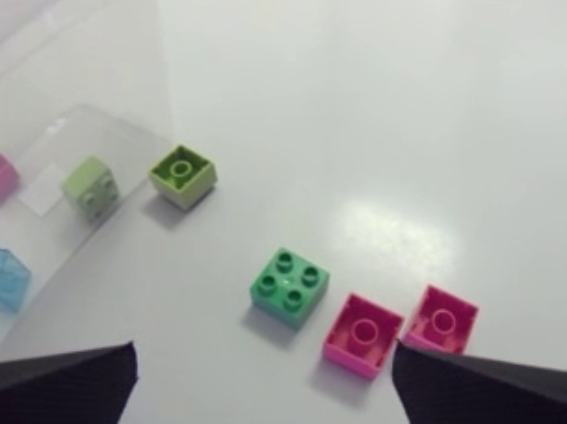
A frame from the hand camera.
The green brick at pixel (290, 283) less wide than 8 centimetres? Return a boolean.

true

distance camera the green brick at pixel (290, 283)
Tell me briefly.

The range from the camera to the green brick at pixel (290, 283) is 22.1 centimetres.

